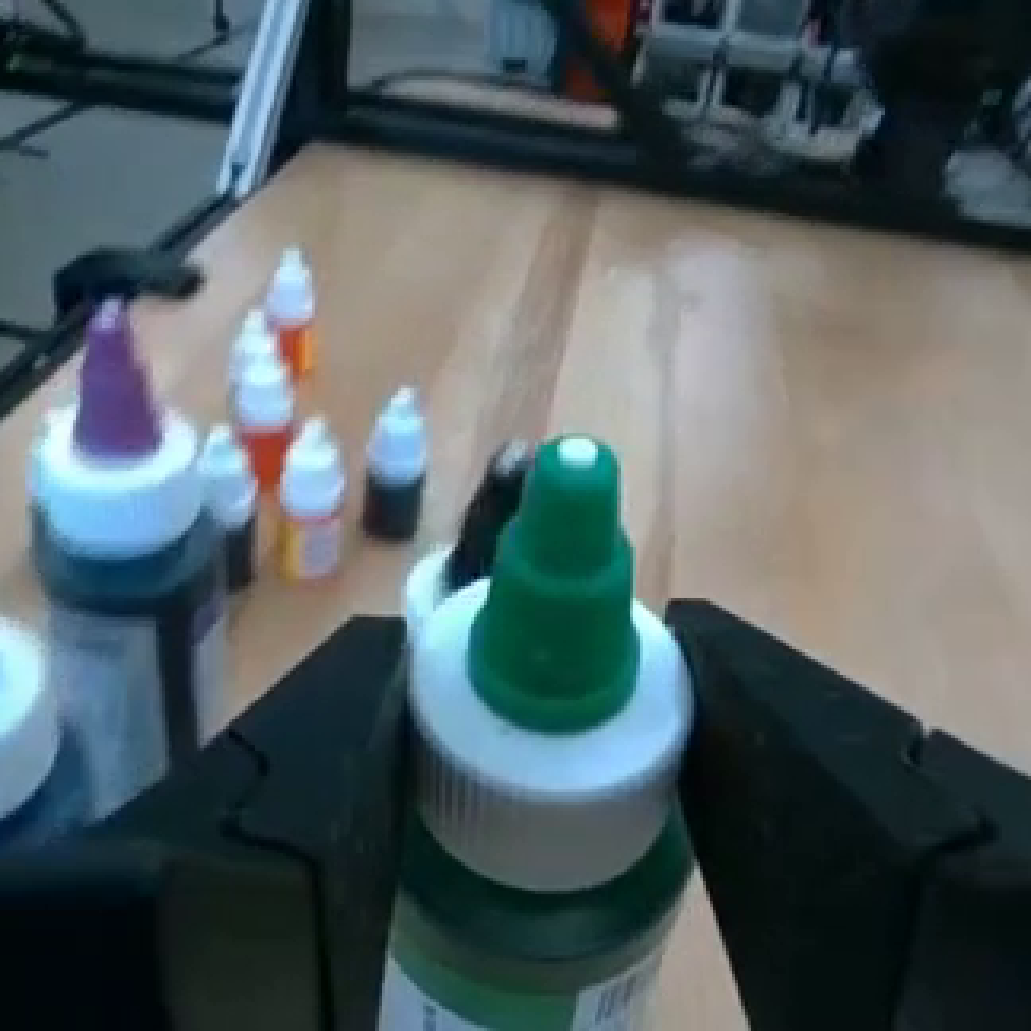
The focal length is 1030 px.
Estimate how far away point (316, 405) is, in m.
0.381
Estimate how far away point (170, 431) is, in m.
0.186
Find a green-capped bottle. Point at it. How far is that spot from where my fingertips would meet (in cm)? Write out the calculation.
Where the fingertips would meet: pixel (538, 639), depth ≈ 10.9 cm
Green-capped bottle: pixel (536, 701), depth ≈ 8.6 cm
Ahead = object depth - fingertip depth = 8.6 - 10.9 = -2.3 cm
Right of the fingertips ≈ -0.2 cm
Down from the fingertips ≈ 0.1 cm
Straight-line distance = √(ahead² + right² + down²) = √((-2.3)² + (-0.2)² + 0.1²) = 2.3 cm
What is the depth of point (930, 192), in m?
0.594
